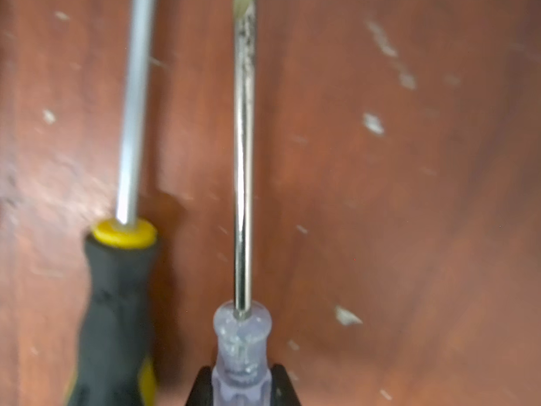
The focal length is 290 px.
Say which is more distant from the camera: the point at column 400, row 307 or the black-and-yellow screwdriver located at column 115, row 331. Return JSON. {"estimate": "point at column 400, row 307"}
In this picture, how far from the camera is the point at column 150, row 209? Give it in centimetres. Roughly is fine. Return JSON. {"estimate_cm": 8}
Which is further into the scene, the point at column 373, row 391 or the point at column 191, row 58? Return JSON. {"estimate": "point at column 373, row 391"}
